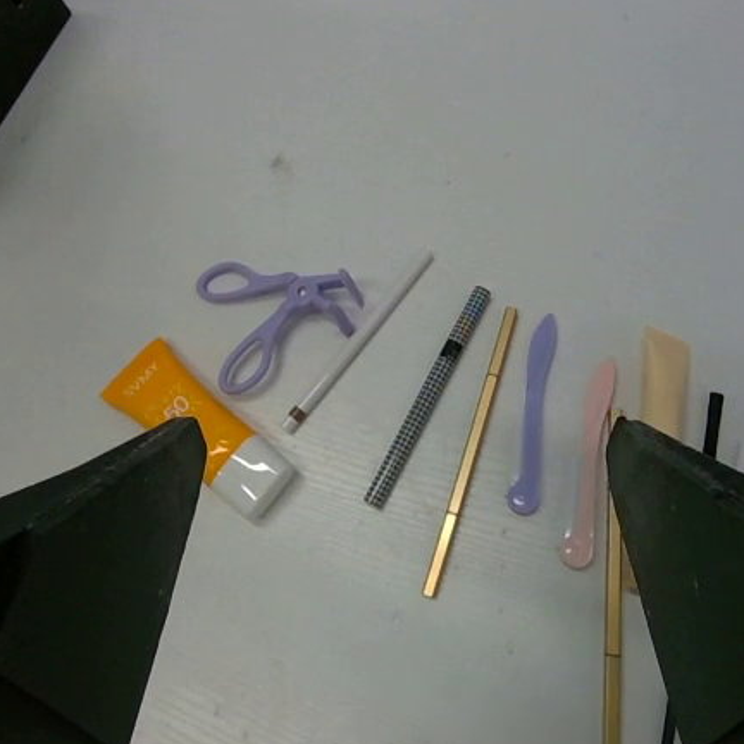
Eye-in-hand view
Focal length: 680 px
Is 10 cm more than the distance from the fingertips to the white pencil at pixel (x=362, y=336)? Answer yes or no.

no

